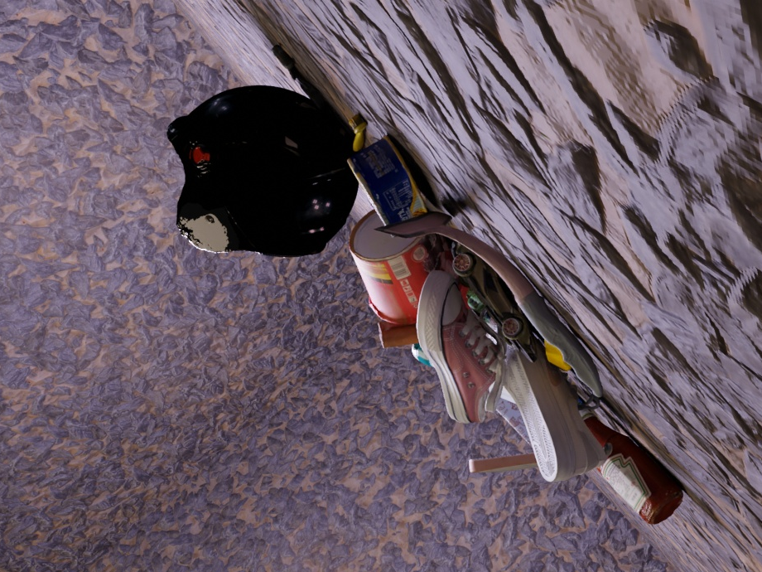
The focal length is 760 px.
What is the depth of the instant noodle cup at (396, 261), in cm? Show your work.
Edges: (432, 236), (395, 325)
Actual size ≈ 12.4 cm
Apparent size = √((432 − 395)² + (325 − 236)²) = 96 px
Depth = focal length × actual size ÷ apparent size = 760 × 12.4 ÷ 96 = 98.2 cm
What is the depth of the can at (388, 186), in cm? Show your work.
Edges: (367, 145), (407, 220)
Actual size ≈ 9.1 cm
Apparent size = √((407 − 367)² + (220 − 145)²) = 85 px
Depth = focal length × actual size ÷ apparent size = 760 × 9.1 ÷ 85 = 81.4 cm
